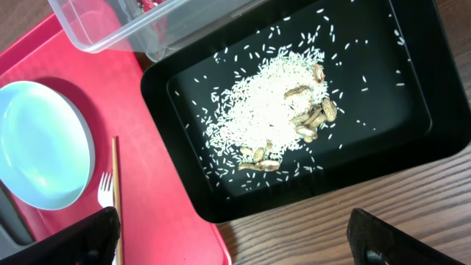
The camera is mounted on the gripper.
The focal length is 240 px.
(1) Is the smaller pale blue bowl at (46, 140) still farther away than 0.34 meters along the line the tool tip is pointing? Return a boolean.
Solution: False
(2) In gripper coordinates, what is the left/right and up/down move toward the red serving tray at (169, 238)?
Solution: Left: 8.9 centimeters; down: 20.0 centimeters.
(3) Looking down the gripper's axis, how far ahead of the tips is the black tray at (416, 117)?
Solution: Roughly 15.1 centimeters.
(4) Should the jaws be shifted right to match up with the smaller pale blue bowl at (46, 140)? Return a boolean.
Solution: False
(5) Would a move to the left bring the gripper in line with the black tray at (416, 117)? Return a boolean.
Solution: False
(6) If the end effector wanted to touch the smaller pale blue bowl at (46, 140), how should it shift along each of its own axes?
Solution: Left: 27.1 centimeters; down: 8.2 centimeters; forward: 23.1 centimeters.
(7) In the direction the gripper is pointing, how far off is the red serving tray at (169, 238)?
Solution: Roughly 16.6 centimeters.
